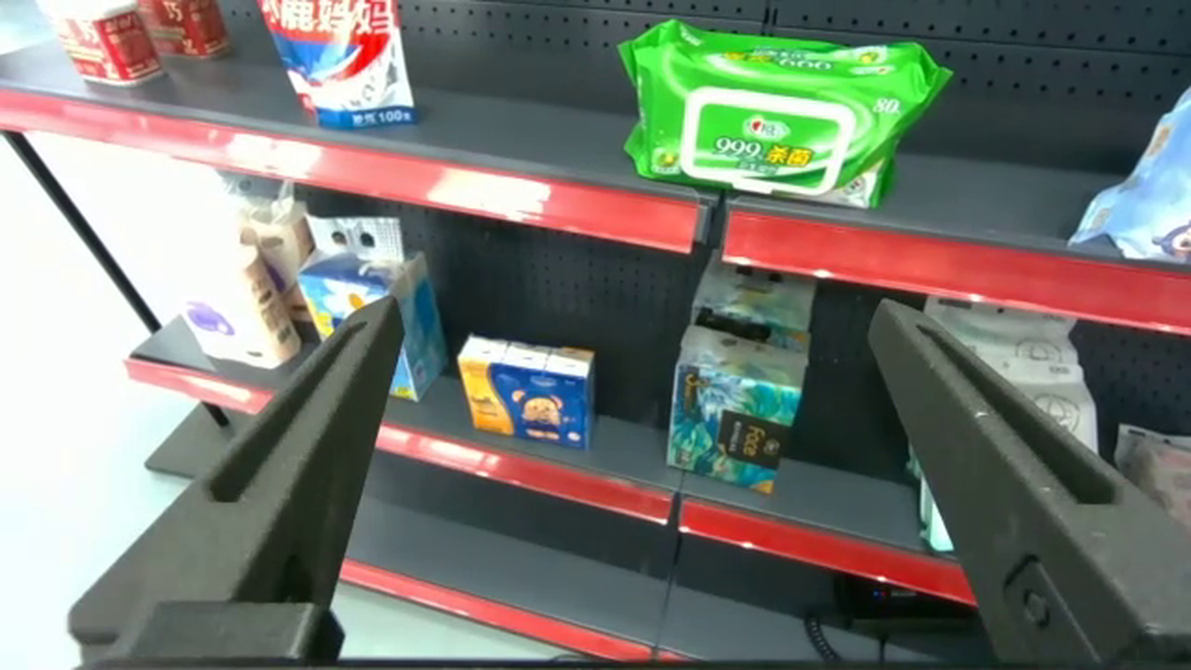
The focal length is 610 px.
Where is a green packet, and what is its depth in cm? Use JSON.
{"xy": [778, 114], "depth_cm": 42.1}
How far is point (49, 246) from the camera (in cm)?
169.2
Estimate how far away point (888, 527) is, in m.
0.703
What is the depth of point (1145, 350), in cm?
74.9
